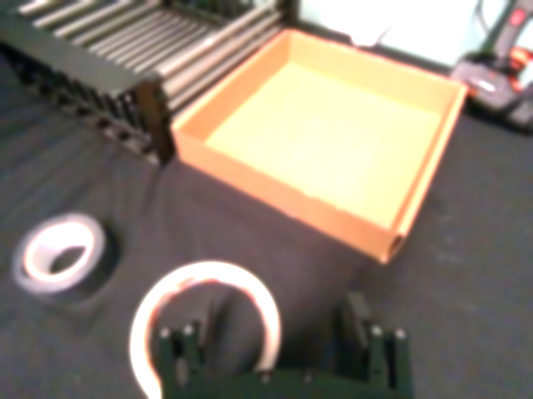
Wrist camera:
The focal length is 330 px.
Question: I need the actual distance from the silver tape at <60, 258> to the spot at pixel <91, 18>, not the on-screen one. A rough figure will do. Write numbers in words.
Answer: Thirty centimetres

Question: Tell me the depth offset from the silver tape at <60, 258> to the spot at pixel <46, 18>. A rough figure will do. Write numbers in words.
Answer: Eleven centimetres

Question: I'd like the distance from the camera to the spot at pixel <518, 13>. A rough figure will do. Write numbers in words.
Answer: Thirty centimetres

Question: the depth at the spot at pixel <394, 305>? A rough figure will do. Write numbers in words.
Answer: Twenty-two centimetres

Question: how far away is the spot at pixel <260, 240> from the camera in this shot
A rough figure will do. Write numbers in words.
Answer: Twenty-five centimetres

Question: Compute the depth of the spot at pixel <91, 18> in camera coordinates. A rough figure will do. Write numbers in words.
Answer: Thirty-eight centimetres

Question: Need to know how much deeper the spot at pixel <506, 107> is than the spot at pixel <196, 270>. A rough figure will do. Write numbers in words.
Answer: Nine centimetres

